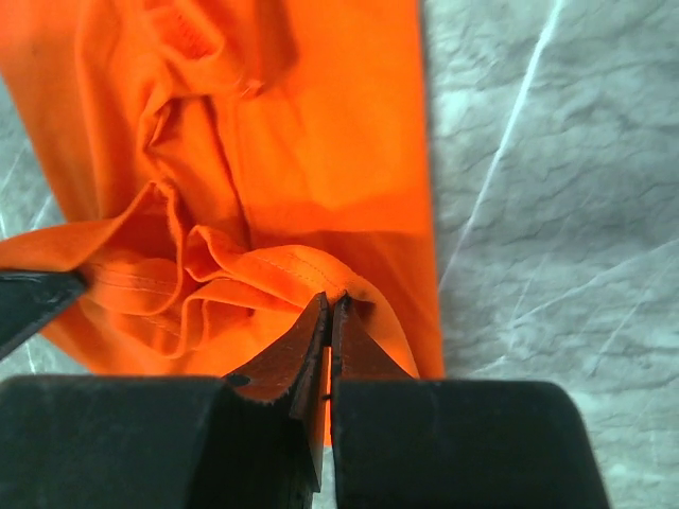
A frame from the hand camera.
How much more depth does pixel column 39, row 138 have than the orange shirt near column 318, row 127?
~48 mm

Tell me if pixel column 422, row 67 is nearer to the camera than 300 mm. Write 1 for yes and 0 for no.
1

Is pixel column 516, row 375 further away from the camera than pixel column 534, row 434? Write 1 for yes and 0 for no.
1

